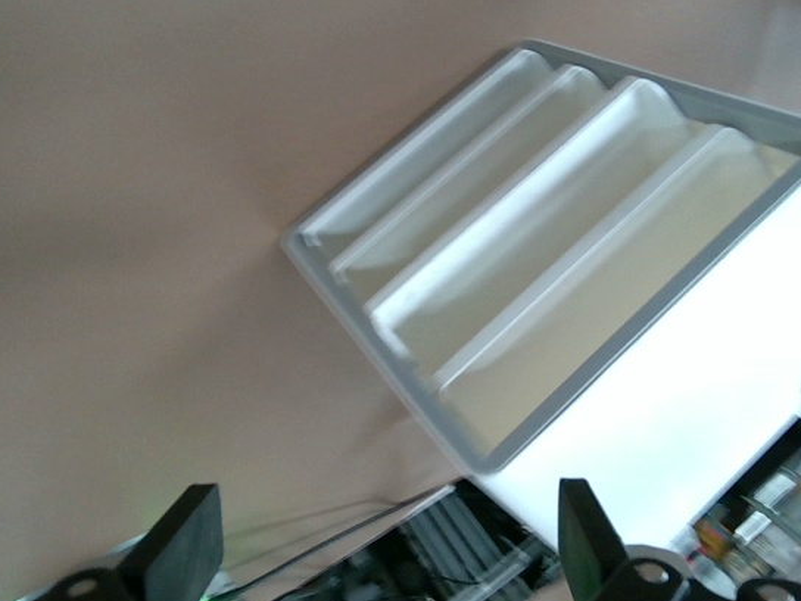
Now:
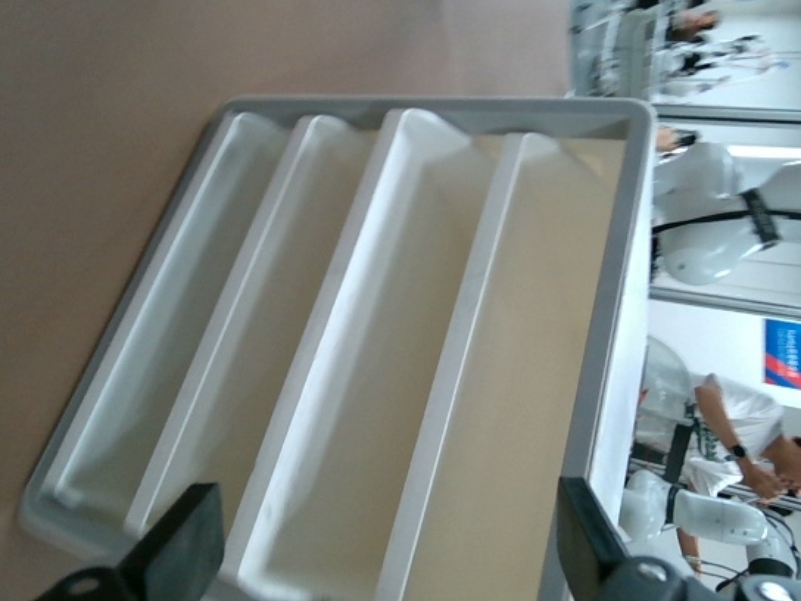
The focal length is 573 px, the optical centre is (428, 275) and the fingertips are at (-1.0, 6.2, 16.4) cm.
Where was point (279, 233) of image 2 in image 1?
[504, 133]
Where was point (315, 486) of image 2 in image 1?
[447, 305]
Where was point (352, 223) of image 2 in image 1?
[556, 141]
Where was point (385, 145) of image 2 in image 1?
[609, 97]
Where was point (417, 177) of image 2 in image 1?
[628, 135]
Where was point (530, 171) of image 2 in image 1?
[721, 161]
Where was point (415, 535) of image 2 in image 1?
[477, 354]
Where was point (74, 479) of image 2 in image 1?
[318, 234]
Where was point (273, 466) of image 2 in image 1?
[420, 267]
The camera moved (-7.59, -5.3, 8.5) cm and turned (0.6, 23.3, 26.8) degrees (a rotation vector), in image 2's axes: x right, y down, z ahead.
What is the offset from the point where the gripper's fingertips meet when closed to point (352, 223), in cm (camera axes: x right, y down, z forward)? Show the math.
In image 1: (556, 141)
Lens distortion: small
With the camera's turn undone = (556, 141) rotated by (-0.6, -23.3, -26.8) degrees = (254, 156)
Disparity in x = 254 - 352 = -98 px
Pixels from centre = 254 - 428 = -174 px
Depth = (focal length × move right - pixels from centre × move ahead) / disparity = (573 × (-7.59) - (-174) × 8.5) / (-98) = (-4349.07 - (-1479)) / (-98) = -2870.07 / (-98) = 29.3 cm
Right of the camera = (x - centre x) × depth / focal length = (352 - 428) × 29.3 / 573 = -3.9 cm
Down from the camera = (y - centre y) × depth / focal length = (223 - 275) × 29.3 / 573 = -2.7 cm
From the fingertips = (right, down, depth) - fingertips = (-3.9, -2.7, 29.3) - (-1.0, 6.2, 16.4) = (-2.9, -8.9, 12.9) cm
Would the fingertips close on that exact spot? no
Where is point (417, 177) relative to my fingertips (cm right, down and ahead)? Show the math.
In image 1: (628, 135)
Lens distortion: small
With the camera's turn undone = (628, 135) rotated by (-0.6, -23.3, -26.8) degrees = (316, 126)
Disparity in x = 316 - 417 = -101 px
Pixels from centre = 316 - 428 = -112 px
Depth = (focal length × move right - pixels from centre × move ahead) / disparity = (573 × (-7.59) - (-112) × 8.5) / (-101) = (-4349.07 - (-952)) / (-101) = -3397.07 / (-101) = 33.6 cm
Right of the camera = (x - centre x) × depth / focal length = (417 - 428) × 33.6 / 573 = -0.6 cm
Down from the camera = (y - centre y) × depth / focal length = (177 - 275) × 33.6 / 573 = -5.7 cm
From the fingertips = (right, down, depth) - fingertips = (-0.6, -5.7, 33.6) - (-1.0, 6.2, 16.4) = (0.4, -11.9, 17.2) cm
Would the fingertips close on that exact spot? no
